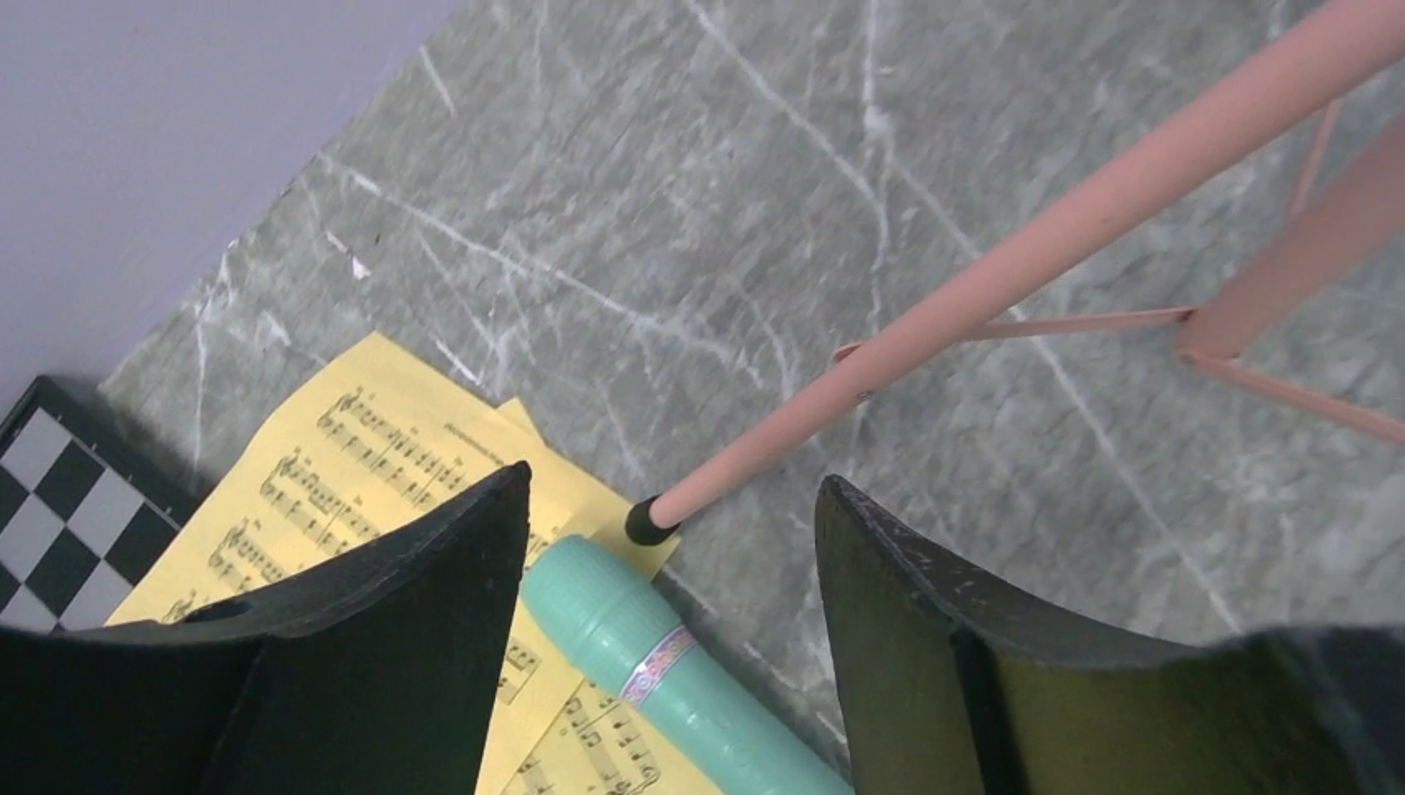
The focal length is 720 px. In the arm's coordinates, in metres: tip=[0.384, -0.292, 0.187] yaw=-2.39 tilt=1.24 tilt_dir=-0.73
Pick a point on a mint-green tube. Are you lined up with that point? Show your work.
Mint-green tube: at (607, 620)
Going straight down, the gripper lands at: (779, 573)
Gap right in the picture ≈ -0.062 m
Gap up in the picture ≈ -0.021 m
Picture right, in the arm's axes = (cos(yaw), sin(yaw)) = (cos(-2.39), sin(-2.39)) = (-0.731, -0.683)
Picture up, in the arm's axes = (-sin(yaw), cos(yaw)) = (0.683, -0.731)
Move = gap right * picture right + gap up * picture up = -0.062 * (-0.731, -0.683) + (-0.021) * (0.683, -0.731) = (0.031, 0.058) m
New position = tip + move = (0.384, -0.292) + (0.031, 0.058) = (0.415, -0.234) m
Distance to move = sqrt(0.031^2 + 0.058^2) = 0.066 m
Lined up (within 0.02 m)? 0.066 >= 0.02, so no
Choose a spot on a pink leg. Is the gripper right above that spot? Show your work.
Pink leg: at (1344, 42)
Going straight down, the gripper lands at: (779, 573)
Gap right in the picture ≈ 0.111 m
Gap up in the picture ≈ 0.052 m
Picture right, in the arm's axes = (cos(yaw), sin(yaw)) = (cos(-2.39), sin(-2.39)) = (-0.731, -0.683)
Picture up, in the arm's axes = (-sin(yaw), cos(yaw)) = (0.683, -0.731)
Move = gap right * picture right + gap up * picture up = 0.111 * (-0.731, -0.683) + 0.052 * (0.683, -0.731) = (-0.046, -0.114) m
New position = tip + move = (0.384, -0.292) + (-0.046, -0.114) = (0.338, -0.406) m
Distance to move = sqrt((-0.046)^2 + (-0.114)^2) = 0.123 m
Lined up (within 0.02 m)? 0.123 >= 0.02, so no
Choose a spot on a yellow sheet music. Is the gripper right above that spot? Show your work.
Yellow sheet music: at (378, 439)
Going straight down, the gripper lands at: (779, 573)
Gap right in the picture ≈ -0.197 m
Gap up in the picture ≈ 0.065 m
Picture right, in the arm's axes = (cos(yaw), sin(yaw)) = (cos(-2.39), sin(-2.39)) = (-0.731, -0.683)
Picture up, in the arm's axes = (-sin(yaw), cos(yaw)) = (0.683, -0.731)
Move = gap right * picture right + gap up * picture up = -0.197 * (-0.731, -0.683) + 0.065 * (0.683, -0.731) = (0.188, 0.087) m
New position = tip + move = (0.384, -0.292) + (0.188, 0.087) = (0.572, -0.205) m
Distance to move = sqrt(0.188^2 + 0.087^2) = 0.207 m
Lined up (within 0.02 m)? 0.207 >= 0.02, so no
